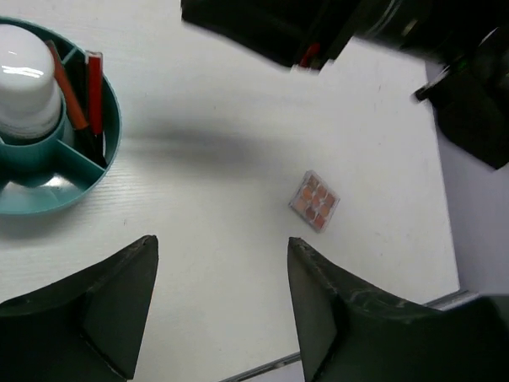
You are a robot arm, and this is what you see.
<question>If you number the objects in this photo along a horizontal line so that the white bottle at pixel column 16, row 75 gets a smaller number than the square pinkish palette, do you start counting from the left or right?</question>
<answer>Left</answer>
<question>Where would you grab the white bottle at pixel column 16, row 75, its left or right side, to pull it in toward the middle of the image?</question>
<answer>Right</answer>
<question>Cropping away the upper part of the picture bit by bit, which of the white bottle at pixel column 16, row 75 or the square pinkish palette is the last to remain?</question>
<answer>The square pinkish palette</answer>
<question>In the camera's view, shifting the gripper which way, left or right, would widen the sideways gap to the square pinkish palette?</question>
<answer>Left</answer>
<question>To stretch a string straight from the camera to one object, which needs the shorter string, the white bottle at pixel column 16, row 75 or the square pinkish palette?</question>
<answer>The white bottle</answer>
